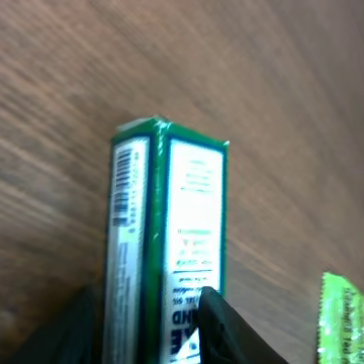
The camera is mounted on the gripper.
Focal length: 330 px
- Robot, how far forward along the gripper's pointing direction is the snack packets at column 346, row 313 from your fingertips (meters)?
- 0.08 meters forward.
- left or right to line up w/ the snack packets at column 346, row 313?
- Looks like right.
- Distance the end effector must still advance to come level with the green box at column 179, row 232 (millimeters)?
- About 7 millimeters, forward only.
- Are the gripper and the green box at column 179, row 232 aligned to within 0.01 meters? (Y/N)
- N
